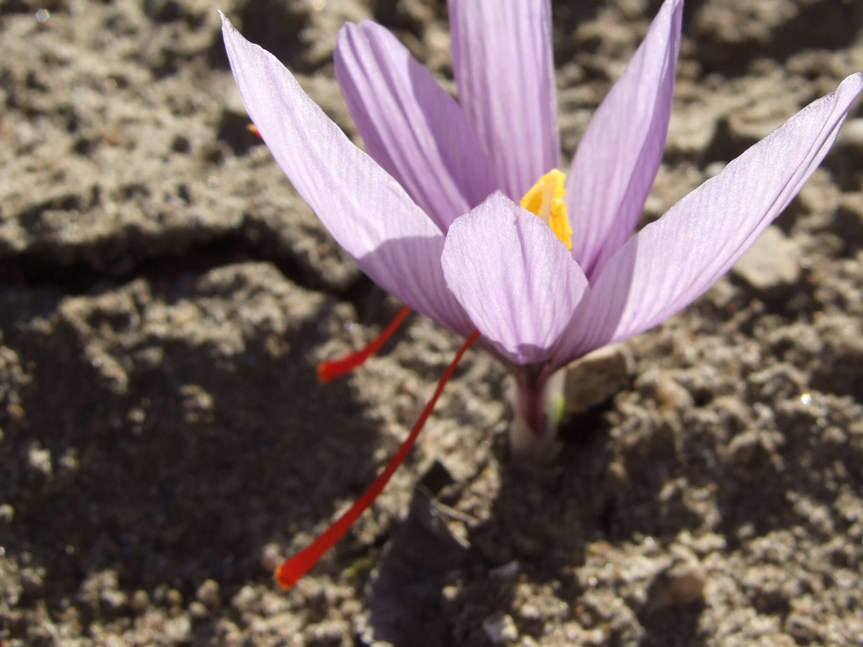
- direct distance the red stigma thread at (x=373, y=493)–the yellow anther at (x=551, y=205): 3 cm.
